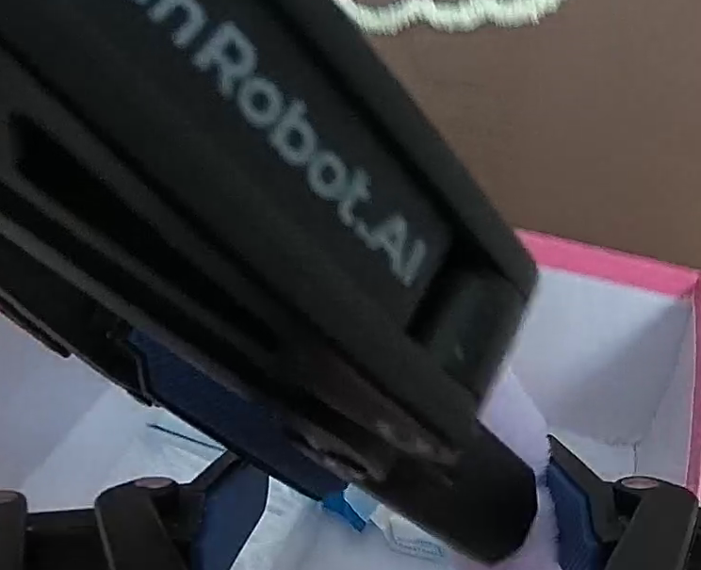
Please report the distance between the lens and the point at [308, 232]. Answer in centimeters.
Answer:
~4.4 centimeters.
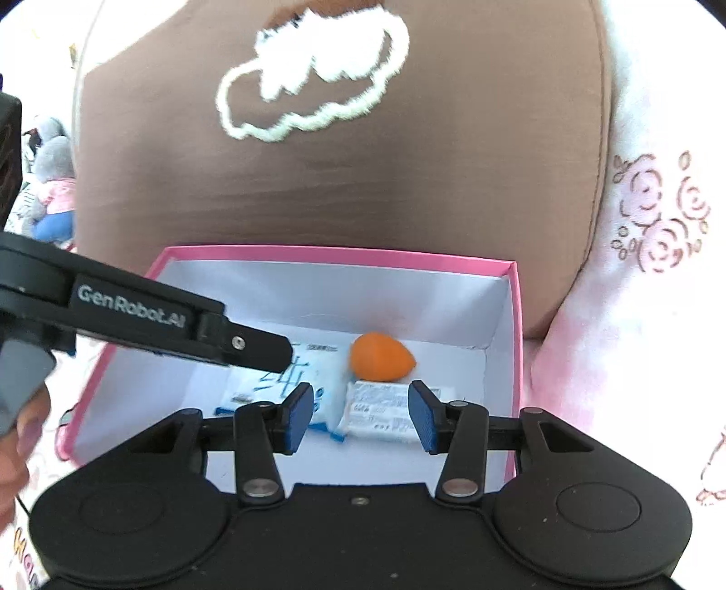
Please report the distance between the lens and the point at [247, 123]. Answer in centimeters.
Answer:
~20.1 centimeters.
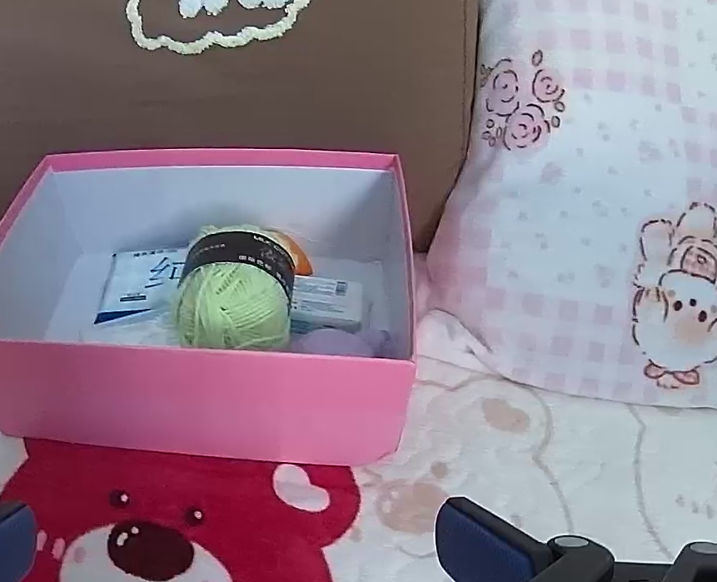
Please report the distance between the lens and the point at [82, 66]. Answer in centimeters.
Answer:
~44.7 centimeters.
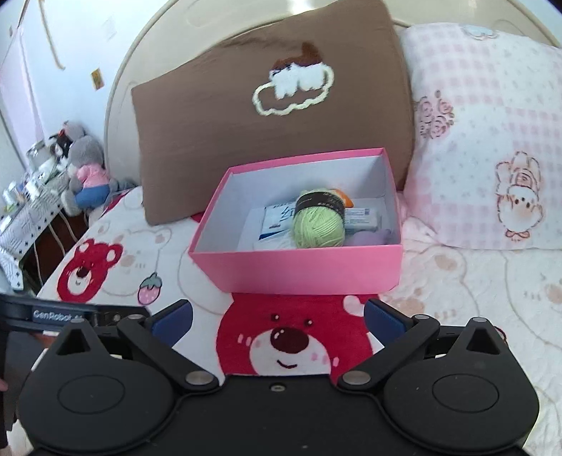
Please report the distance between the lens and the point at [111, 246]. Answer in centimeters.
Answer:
~60.9 centimeters.
